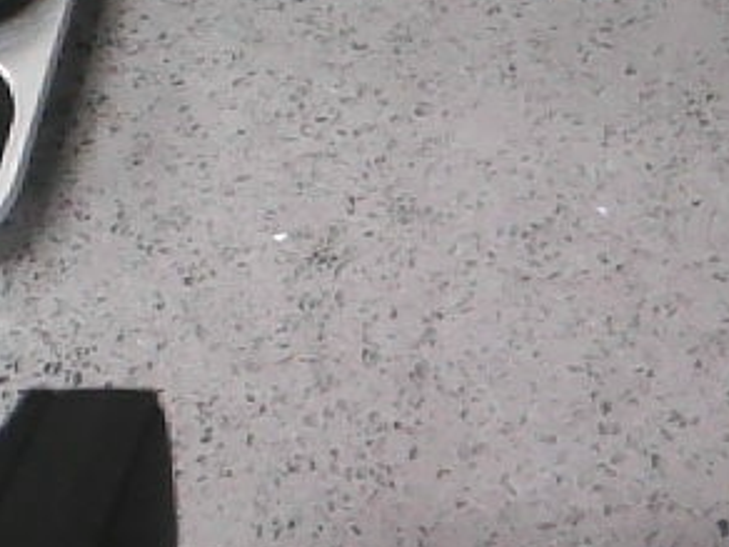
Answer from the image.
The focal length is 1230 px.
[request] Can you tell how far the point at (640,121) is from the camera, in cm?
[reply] Its depth is about 30.3 centimeters.
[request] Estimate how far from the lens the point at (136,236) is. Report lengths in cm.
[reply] Roughly 29.2 centimeters.
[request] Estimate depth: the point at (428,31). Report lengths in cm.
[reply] It's 31.6 centimeters away.
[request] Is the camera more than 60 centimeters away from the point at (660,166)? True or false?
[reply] False
